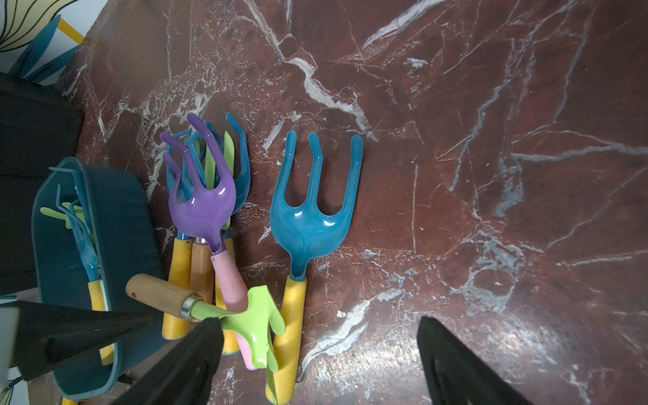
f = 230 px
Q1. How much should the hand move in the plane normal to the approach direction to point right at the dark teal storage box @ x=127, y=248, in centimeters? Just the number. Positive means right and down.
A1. [-21.5, 7.2]

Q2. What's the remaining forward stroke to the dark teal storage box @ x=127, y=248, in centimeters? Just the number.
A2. 14.0

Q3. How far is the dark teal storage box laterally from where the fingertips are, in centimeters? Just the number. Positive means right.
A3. -21.5

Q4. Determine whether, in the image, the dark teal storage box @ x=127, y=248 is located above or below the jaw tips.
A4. above

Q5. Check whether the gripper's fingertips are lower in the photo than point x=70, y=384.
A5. no

